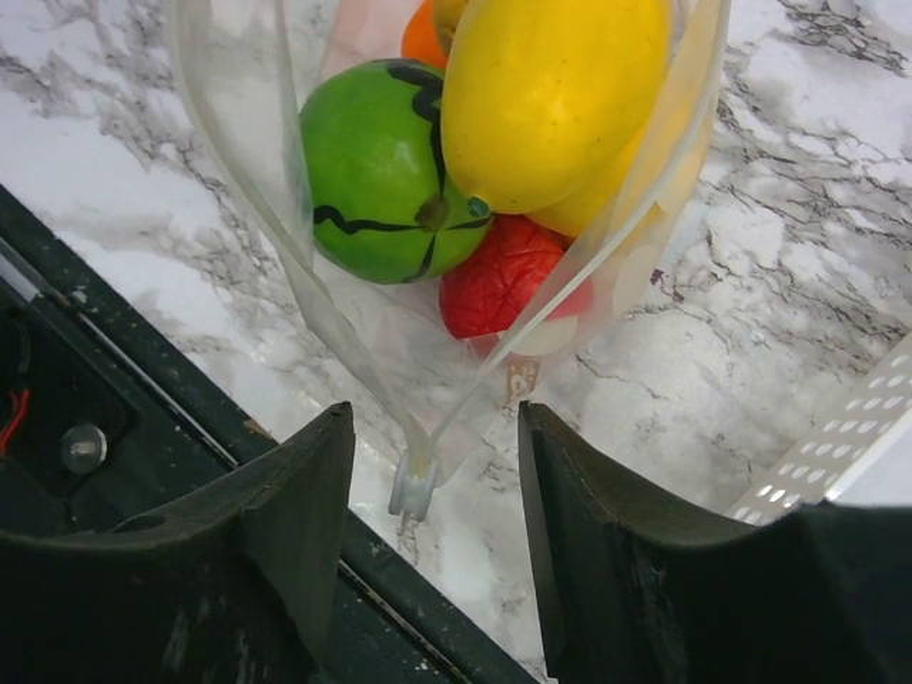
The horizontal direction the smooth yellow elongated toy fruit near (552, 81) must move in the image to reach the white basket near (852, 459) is right.
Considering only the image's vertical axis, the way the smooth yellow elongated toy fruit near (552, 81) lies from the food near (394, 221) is up.
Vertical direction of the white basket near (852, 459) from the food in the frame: down
